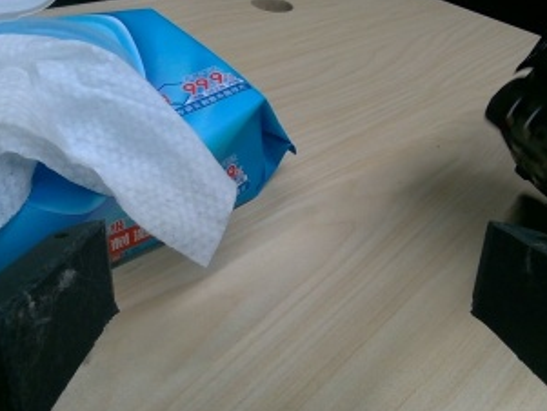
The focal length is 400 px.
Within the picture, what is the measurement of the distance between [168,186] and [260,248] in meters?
0.069

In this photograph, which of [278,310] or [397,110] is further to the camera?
[397,110]

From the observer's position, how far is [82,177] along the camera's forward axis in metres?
0.132

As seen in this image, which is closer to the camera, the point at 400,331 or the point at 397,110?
the point at 400,331

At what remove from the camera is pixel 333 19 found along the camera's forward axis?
449 millimetres

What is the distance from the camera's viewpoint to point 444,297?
191 mm

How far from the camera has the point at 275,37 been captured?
390 mm

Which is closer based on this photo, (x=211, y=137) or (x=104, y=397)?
(x=104, y=397)

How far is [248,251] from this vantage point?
194mm

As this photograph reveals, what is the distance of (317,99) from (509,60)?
0.822 feet

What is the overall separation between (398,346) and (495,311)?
86 millimetres

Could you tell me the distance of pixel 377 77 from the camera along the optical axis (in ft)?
1.160

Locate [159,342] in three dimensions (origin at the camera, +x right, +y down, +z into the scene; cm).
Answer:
(-4.6, 5.5, 15.5)

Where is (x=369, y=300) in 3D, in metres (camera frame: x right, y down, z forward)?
(0.044, 0.044, 0.183)

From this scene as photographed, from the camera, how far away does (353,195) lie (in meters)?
0.236

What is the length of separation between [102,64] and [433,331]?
0.581ft

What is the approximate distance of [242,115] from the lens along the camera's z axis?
6.93 inches
